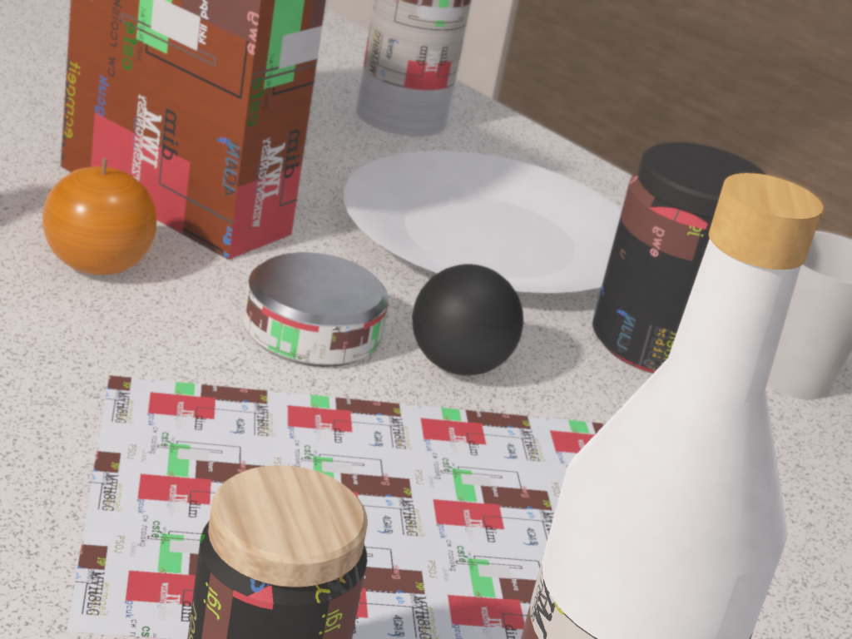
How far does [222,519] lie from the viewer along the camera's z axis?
585 millimetres

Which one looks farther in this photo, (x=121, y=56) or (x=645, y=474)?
(x=121, y=56)

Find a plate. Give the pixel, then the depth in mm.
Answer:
(486,217), 1106 mm

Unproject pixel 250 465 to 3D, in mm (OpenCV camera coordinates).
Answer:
(-92, 77, 801)

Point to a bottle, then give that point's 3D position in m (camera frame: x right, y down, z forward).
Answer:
(688, 453), at (0.082, 0.042, 0.474)

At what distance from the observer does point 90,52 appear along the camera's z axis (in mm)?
1009

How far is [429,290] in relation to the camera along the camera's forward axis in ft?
2.925

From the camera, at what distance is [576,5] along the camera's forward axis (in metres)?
4.043

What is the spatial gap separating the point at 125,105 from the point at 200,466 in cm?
31.4

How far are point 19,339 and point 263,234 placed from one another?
0.200m

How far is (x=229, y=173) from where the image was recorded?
3.165 ft

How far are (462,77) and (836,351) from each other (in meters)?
1.238

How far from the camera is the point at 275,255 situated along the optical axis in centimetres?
100.9

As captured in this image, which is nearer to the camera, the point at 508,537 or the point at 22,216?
the point at 508,537

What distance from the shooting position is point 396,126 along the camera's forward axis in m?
1.218

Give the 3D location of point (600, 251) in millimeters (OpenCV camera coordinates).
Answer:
(123, -48, 1075)

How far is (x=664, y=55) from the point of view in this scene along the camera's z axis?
3.810 metres

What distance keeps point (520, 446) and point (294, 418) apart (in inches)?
5.07

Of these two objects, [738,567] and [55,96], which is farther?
[55,96]
